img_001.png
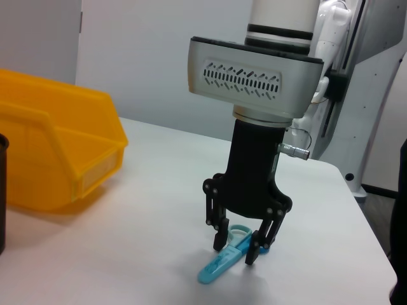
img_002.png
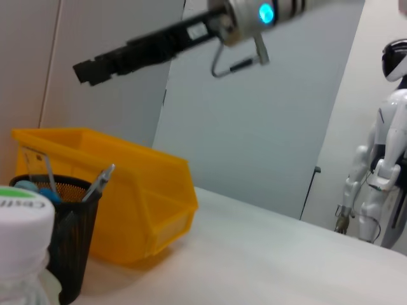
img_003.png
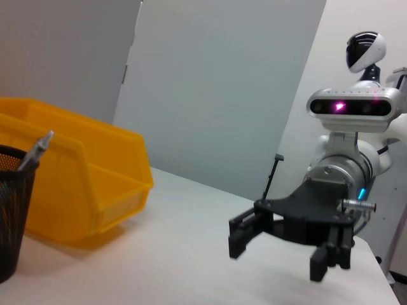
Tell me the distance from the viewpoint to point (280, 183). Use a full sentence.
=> Point (280, 183) appears at a camera distance of 104.9 inches.
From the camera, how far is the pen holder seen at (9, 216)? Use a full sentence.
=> The depth of the pen holder seen at (9, 216) is 12.7 inches.
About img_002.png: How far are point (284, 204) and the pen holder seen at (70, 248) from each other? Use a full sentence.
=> The real-world distance between point (284, 204) and the pen holder seen at (70, 248) is approximately 27.1 inches.
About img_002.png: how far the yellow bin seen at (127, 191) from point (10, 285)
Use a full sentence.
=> The estimated distance from point (10, 285) to the yellow bin seen at (127, 191) is 12.5 inches.
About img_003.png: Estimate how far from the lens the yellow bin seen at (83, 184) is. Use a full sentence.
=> The camera is separated from the yellow bin seen at (83, 184) by 15.8 inches.
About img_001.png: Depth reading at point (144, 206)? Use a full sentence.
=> The distance between the lens and point (144, 206) is 19.4 inches.
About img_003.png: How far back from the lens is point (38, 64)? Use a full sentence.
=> The distance between the lens and point (38, 64) is 23.4 inches.
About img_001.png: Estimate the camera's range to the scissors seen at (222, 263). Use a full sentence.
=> From where the picture was taken, the scissors seen at (222, 263) is about 15.5 inches away.
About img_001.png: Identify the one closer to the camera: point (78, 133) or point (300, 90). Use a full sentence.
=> When point (78, 133) and point (300, 90) are compared by distance to the camera, the closer is point (300, 90).
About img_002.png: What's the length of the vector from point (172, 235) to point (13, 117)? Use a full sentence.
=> From point (172, 235) to point (13, 117) it is 10.1 inches.
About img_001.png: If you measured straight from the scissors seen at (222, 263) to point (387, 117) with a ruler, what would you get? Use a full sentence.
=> The distance from the scissors seen at (222, 263) to point (387, 117) is 105.7 inches.
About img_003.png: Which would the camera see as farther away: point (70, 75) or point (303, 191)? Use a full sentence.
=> Comparing point (70, 75) with point (303, 191), the object at greater depth is point (70, 75).
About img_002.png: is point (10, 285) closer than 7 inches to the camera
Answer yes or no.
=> Yes.
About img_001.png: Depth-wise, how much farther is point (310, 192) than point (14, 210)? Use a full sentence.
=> Measured from the camera, point (310, 192) sits behind point (14, 210) by 8.4 inches.
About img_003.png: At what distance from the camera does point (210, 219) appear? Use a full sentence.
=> Point (210, 219) appears at a camera distance of 25.1 inches.
